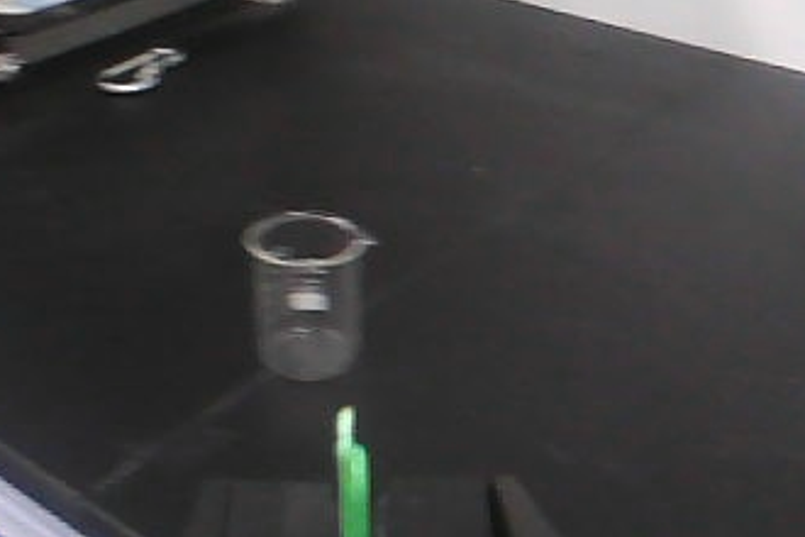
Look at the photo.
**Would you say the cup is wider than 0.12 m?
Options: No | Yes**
No

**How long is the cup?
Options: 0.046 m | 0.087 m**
0.087 m

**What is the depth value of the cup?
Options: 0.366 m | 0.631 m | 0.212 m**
0.631 m

